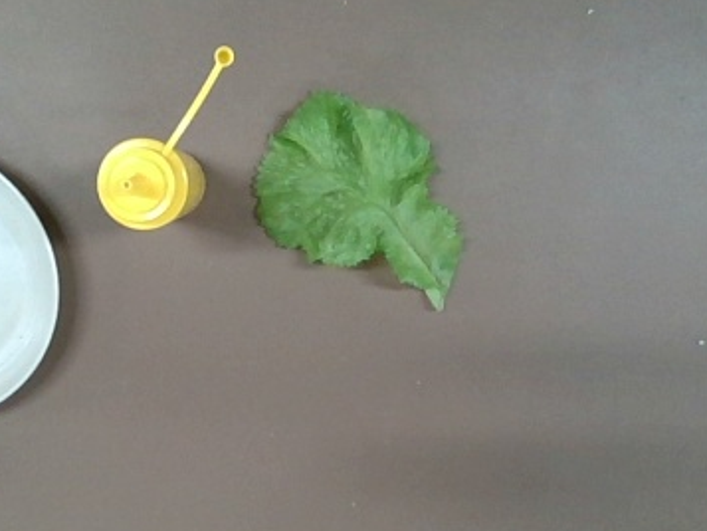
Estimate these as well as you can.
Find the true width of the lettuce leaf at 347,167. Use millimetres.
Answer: 145
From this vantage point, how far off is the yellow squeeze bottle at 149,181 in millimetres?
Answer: 388
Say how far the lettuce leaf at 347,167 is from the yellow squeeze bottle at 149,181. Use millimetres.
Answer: 180
